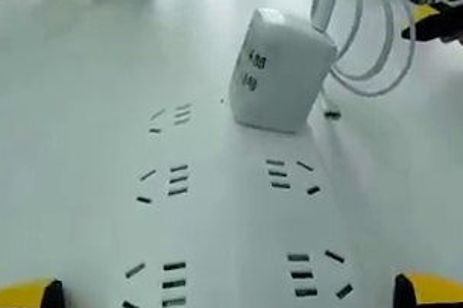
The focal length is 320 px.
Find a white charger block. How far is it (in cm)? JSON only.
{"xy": [284, 62], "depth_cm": 13.2}
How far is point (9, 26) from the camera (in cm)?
43.8
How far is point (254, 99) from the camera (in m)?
0.142
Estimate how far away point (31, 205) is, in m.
0.150
